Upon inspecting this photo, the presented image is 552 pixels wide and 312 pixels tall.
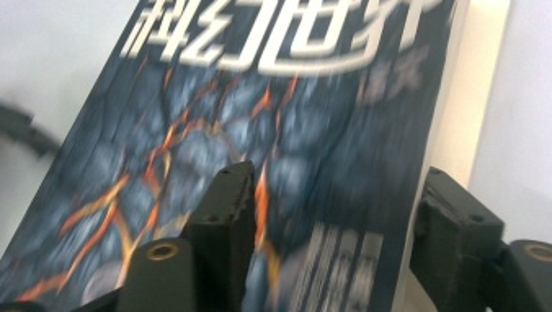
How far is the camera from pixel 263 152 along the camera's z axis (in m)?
0.138

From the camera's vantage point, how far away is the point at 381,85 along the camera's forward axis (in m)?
0.125

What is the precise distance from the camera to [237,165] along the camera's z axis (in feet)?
0.324

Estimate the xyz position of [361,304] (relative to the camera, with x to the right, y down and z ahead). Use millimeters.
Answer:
(22, 38, 89)

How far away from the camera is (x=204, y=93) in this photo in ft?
0.523

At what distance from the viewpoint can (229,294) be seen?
0.075 meters

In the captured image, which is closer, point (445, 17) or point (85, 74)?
point (445, 17)

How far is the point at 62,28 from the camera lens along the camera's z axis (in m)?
0.238

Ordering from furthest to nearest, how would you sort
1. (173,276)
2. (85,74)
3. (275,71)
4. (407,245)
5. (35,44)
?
(35,44) > (85,74) > (275,71) > (407,245) > (173,276)

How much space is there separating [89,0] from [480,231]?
0.860 feet

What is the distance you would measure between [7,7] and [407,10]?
29.7 cm

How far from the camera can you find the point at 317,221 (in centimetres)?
11.8

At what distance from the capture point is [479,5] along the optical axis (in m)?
0.136

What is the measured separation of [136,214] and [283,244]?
0.212ft

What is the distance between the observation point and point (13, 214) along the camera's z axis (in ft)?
0.616

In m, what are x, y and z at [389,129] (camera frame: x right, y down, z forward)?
(0.031, -0.007, 0.097)

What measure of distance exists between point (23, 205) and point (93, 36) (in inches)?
4.10

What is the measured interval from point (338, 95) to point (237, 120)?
0.140 feet

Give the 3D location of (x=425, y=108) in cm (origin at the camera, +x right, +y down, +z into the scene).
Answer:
(3.9, -1.2, 9.2)

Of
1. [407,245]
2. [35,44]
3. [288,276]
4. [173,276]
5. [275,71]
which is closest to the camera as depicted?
[173,276]

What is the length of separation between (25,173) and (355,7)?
0.188 meters

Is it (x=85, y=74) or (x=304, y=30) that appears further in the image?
(x=85, y=74)

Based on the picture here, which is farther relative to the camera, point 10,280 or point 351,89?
point 10,280
